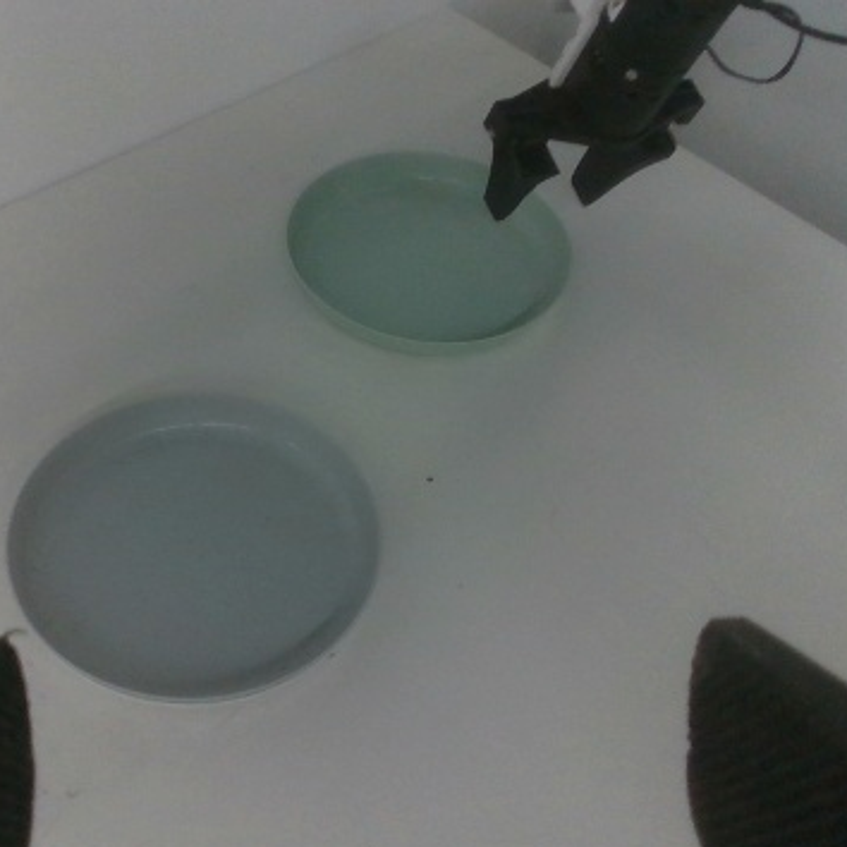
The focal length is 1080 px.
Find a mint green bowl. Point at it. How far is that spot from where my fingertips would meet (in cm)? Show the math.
Where the fingertips would meet: at (368, 696), depth ≈ 11.9 cm
Mint green bowl: at (431, 276), depth ≈ 69.0 cm
Ahead = object depth - fingertip depth = 69.0 - 11.9 = 57.1 cm
Right of the fingertips ≈ 5.8 cm
Down from the fingertips ≈ -13.1 cm
Straight-line distance = √(ahead² + right² + down²) = √(57.1² + 5.8² + (-13.1)²) = 58.9 cm
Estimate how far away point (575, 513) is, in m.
0.59
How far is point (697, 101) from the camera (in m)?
0.59
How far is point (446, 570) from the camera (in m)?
0.56
